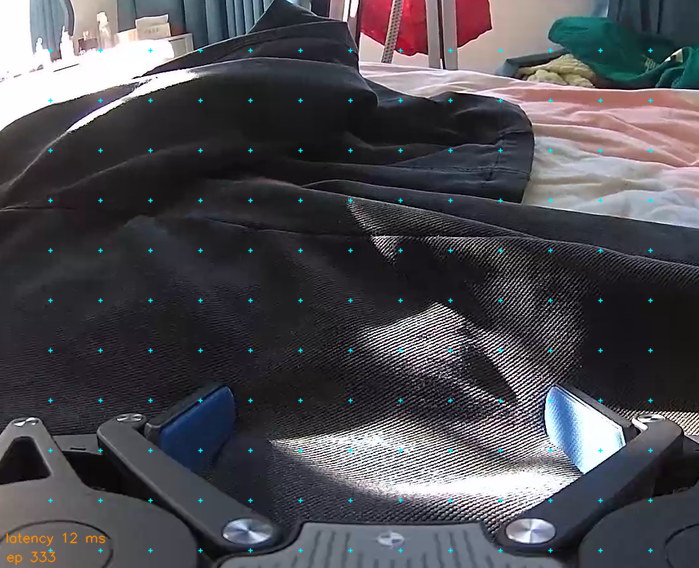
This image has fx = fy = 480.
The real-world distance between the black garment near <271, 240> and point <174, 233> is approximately 4.8 centimetres.
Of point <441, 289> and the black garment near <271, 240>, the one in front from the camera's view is point <441, 289>.
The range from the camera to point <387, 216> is 20.3 centimetres.
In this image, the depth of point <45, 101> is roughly 103.8 centimetres.
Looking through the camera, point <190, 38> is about 162.8 centimetres away.
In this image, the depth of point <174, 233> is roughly 21.5 centimetres.
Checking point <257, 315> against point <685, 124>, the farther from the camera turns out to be point <685, 124>.
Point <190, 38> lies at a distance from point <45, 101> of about 77.4 centimetres.
